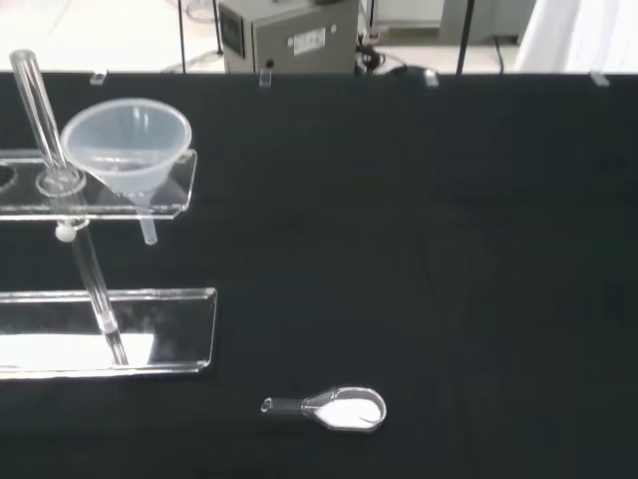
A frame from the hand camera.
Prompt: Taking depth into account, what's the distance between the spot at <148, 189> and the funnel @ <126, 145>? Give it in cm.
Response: 4.8 cm

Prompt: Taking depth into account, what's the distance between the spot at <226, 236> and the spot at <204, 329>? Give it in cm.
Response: 14.0 cm

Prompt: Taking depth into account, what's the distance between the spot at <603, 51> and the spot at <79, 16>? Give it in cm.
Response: 228.6 cm

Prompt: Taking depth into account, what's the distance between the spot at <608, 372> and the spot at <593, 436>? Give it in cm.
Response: 7.6 cm

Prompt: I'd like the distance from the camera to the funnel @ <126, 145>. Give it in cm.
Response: 47.5 cm

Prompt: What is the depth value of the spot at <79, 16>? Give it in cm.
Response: 276.8 cm

